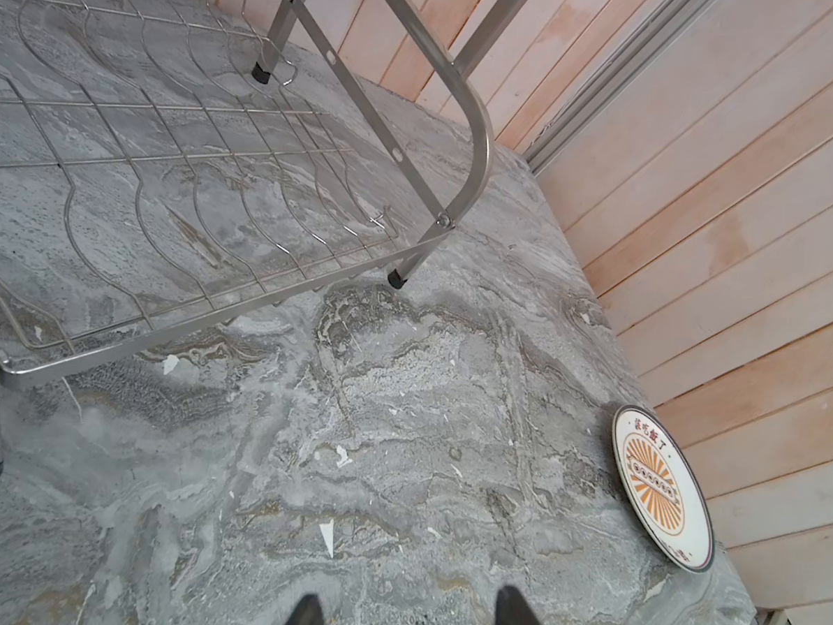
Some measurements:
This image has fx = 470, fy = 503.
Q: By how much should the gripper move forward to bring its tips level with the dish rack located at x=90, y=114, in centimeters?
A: 28.0 centimeters
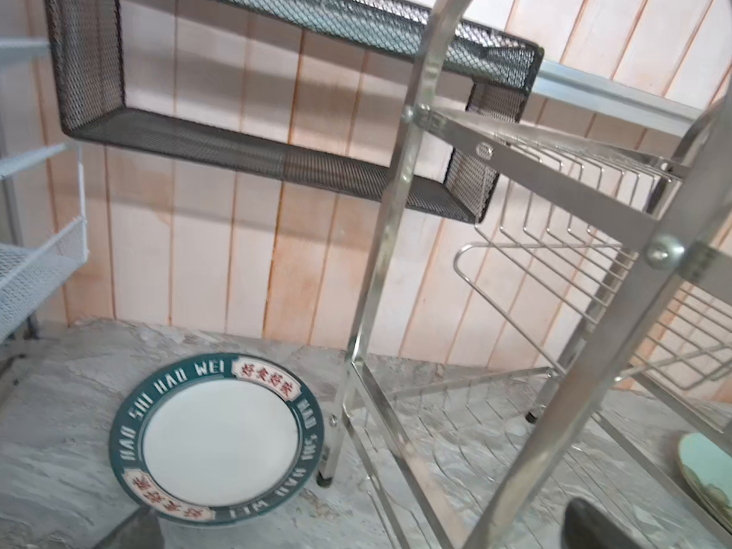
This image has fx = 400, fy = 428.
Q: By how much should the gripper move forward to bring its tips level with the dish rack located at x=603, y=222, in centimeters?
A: 8.1 centimeters
